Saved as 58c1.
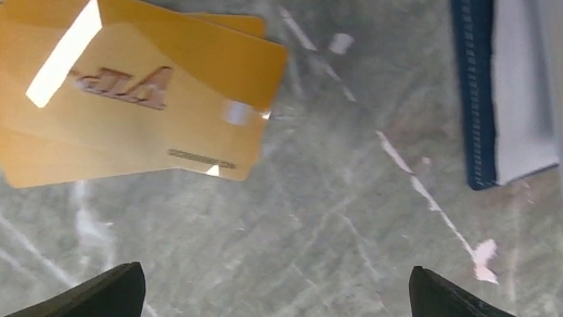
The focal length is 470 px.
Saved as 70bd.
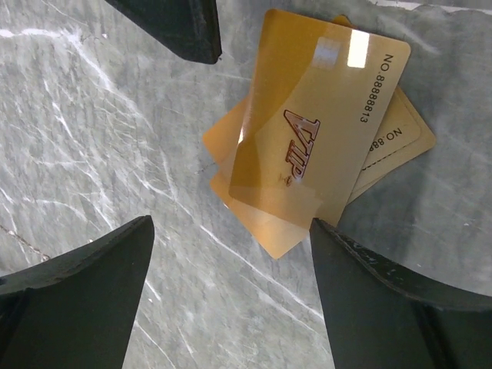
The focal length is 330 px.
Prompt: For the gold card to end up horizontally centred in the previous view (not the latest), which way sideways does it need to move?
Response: Right.

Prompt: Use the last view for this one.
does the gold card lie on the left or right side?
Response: Right.

